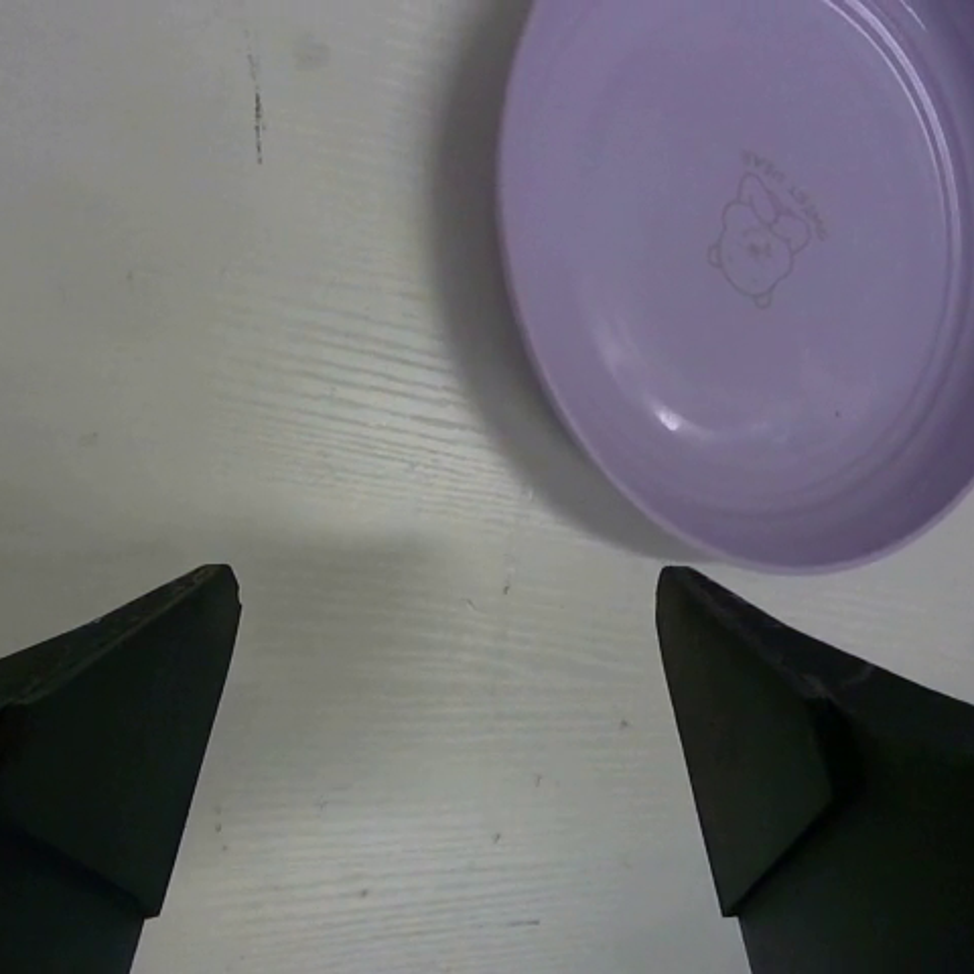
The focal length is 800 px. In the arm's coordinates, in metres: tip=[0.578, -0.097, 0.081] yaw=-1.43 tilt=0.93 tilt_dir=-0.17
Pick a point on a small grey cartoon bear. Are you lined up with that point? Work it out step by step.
Small grey cartoon bear: pixel (763, 234)
Where the gripper would land, going straight down: (380, 557)
Error right in the picture ~ 0.117 m
Error up in the picture ~ 0.092 m
Picture right, in the arm's axes = (cos(yaw), sin(yaw)) = (cos(-1.43), sin(-1.43)) = (0.140, -0.990)
Picture up, in the arm's axes = (-sin(yaw), cos(yaw)) = (0.990, 0.140)
Move = error right * picture right + error up * picture up = 0.117 * (0.140, -0.990) + 0.092 * (0.990, 0.140) = (0.107, -0.103) m
Target = tip + move = (0.578, -0.097) + (0.107, -0.103) = (0.685, -0.200) m
Length of the move = sqrt(0.107**2 + (-0.103)**2) = 0.149 m
Lined up (within 0.02 m)? 0.149 >= 0.02, so no
